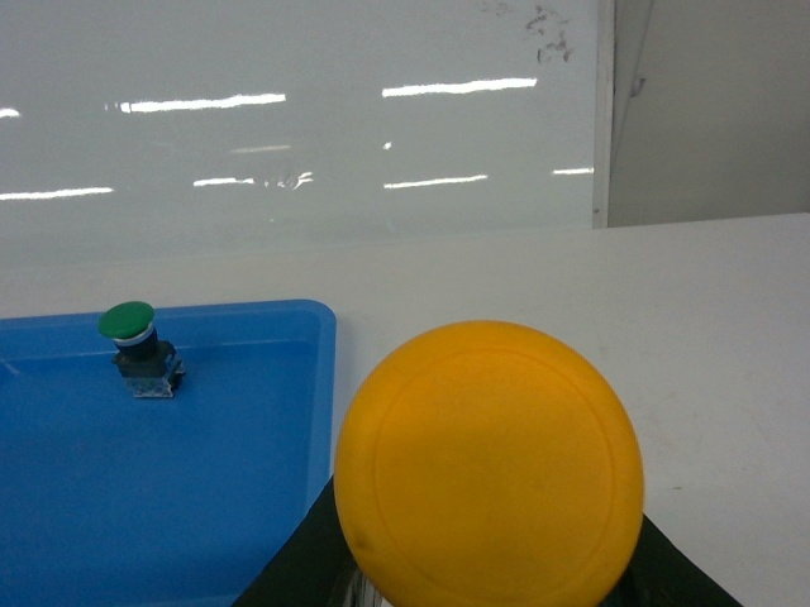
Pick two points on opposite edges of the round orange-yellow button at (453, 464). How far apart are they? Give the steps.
Actual span ≈ 4.0 cm
Opposite edges: (336, 464), (642, 464)
Span in the image = 642 − 336 = 306 px
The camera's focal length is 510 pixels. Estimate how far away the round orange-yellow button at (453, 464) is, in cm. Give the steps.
Depth = focal length × actual span ÷ span in the image = 510 × 4.0 ÷ 306 = 6.7 cm
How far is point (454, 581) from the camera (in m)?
0.061
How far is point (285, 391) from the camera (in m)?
0.411
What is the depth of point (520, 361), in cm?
6.7
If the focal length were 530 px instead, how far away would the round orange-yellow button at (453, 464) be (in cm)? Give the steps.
Depth = focal length × actual span ÷ span in the image = 530 × 4.0 ÷ 306 = 6.9 cm
